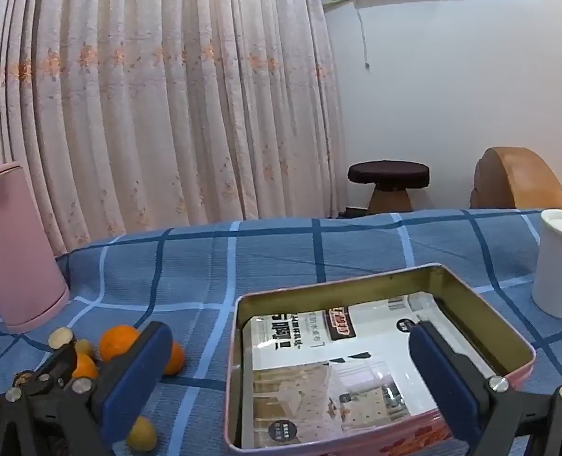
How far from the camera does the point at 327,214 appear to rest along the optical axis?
7.923 ft

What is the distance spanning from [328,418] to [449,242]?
251 mm

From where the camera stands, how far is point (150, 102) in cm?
106.2

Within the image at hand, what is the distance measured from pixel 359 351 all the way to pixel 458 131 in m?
2.401

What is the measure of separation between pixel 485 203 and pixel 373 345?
64.04 inches

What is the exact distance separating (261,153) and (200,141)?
0.459 meters

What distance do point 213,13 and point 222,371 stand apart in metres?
1.612

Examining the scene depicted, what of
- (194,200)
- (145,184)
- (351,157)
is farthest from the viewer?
(351,157)

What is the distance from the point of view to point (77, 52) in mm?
726

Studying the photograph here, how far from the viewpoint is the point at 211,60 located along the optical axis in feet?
3.900

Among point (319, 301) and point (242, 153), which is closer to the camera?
point (319, 301)

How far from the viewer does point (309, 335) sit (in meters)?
0.243

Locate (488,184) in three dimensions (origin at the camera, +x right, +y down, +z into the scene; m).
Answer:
(1.136, -0.256, 1.258)

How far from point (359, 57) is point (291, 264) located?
2.479 metres

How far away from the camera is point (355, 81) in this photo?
2.251 m

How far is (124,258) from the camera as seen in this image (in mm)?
365

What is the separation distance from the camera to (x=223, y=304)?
0.305 m

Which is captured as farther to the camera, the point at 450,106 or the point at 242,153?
the point at 450,106

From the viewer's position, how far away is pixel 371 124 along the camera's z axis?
2.343m

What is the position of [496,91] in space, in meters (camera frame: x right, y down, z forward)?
(1.706, -1.129, 1.615)

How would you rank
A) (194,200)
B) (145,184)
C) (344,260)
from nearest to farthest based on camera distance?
(344,260) < (145,184) < (194,200)

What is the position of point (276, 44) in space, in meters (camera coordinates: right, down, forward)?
(-0.039, -1.228, 1.630)

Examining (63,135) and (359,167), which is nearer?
(63,135)
